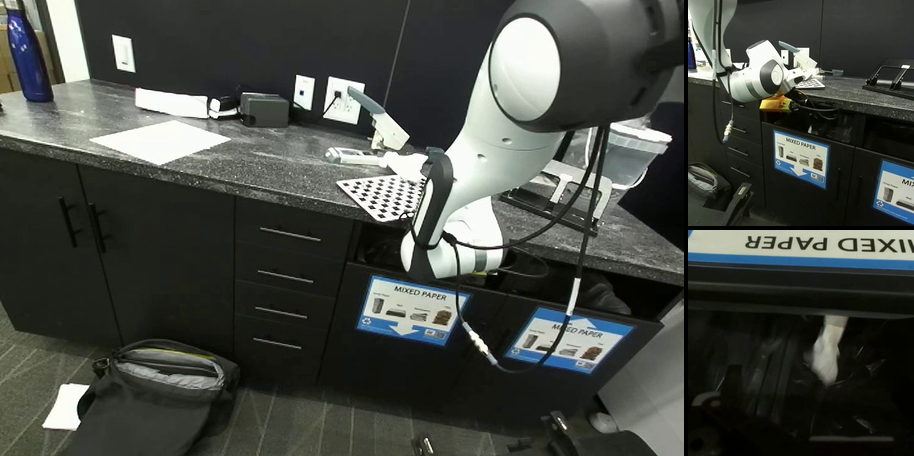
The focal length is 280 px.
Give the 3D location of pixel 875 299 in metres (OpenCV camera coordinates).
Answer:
(0.054, -0.032, 0.213)

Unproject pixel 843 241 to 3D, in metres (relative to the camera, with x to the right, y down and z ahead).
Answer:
(0.036, -0.088, 0.248)

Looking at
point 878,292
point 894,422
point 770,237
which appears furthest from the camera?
point 894,422

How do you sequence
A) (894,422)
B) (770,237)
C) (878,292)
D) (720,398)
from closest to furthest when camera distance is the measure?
(720,398) < (878,292) < (770,237) < (894,422)

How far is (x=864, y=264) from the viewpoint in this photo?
0.749 ft

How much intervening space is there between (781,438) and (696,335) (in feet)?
1.01

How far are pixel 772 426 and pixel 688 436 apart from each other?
0.04 m

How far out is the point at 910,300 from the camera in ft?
0.69

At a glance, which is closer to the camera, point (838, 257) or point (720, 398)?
point (720, 398)

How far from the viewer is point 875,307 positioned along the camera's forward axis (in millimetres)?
217

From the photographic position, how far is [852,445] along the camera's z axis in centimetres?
9.7

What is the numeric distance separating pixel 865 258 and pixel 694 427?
187mm

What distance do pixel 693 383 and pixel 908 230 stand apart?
331mm

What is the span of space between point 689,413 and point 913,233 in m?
0.24

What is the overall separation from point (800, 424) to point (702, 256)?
393 millimetres

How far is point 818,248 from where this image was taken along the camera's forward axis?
24.2cm

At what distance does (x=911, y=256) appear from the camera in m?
0.24

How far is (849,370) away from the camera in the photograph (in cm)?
60.6

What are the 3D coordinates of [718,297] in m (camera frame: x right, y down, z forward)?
(-0.066, -0.036, 0.220)

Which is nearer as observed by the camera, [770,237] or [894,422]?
[770,237]

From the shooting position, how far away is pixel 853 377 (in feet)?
1.97

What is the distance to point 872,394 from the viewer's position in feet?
1.90

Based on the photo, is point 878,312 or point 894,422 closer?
point 878,312
